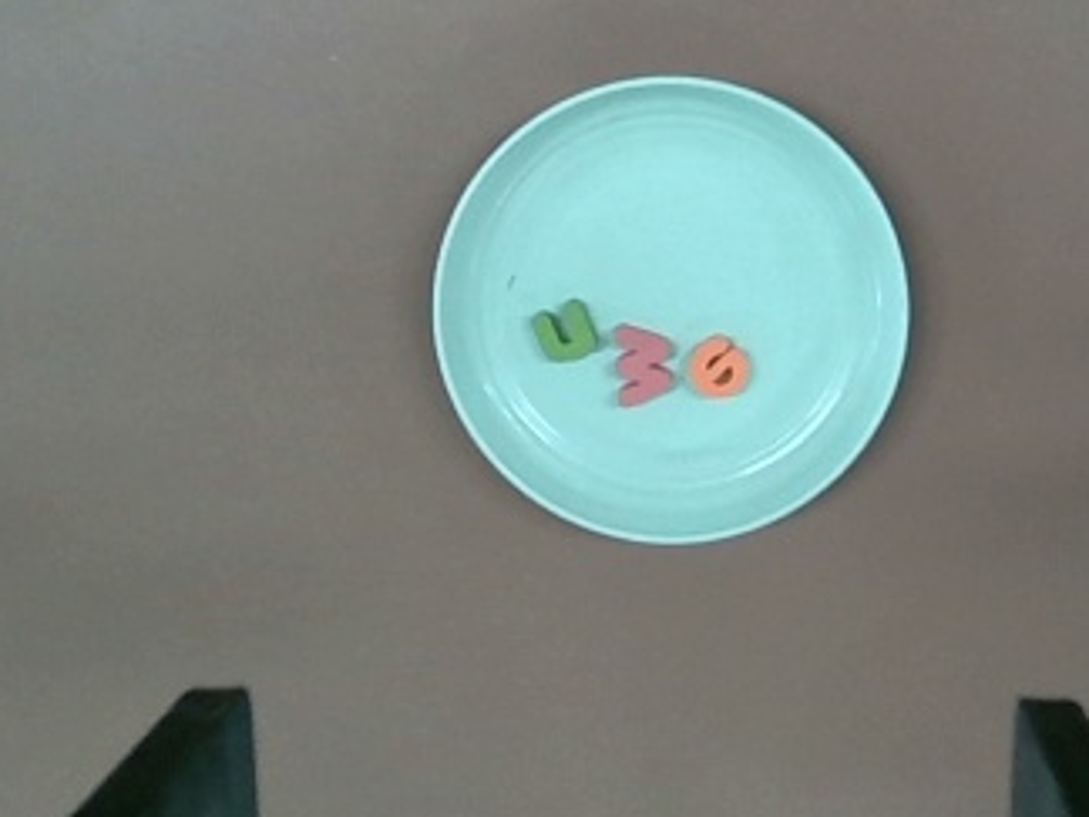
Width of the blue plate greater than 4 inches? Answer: Yes
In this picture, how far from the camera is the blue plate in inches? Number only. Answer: 21.9
